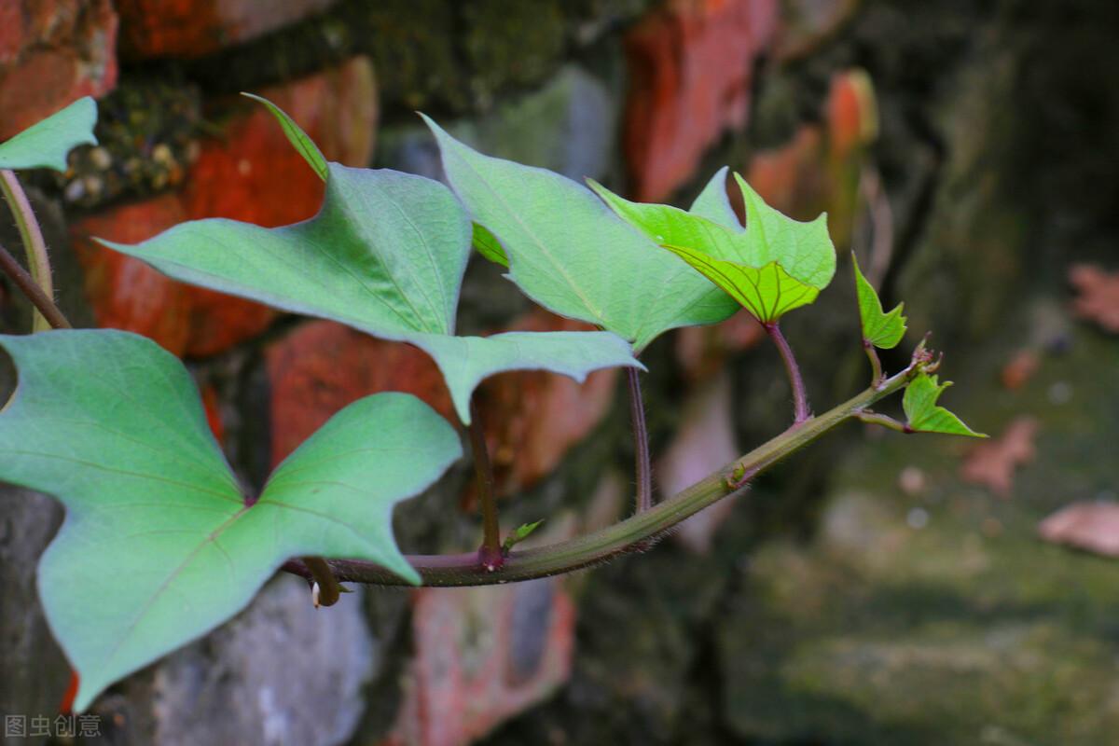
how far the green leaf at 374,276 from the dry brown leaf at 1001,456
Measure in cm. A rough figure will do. 77 cm.
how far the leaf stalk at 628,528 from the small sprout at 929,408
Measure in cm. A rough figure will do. 6 cm.
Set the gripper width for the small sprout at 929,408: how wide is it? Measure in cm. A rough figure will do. 1 cm.
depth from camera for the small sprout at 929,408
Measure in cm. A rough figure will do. 32 cm.
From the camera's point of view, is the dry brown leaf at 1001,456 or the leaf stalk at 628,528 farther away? The dry brown leaf.
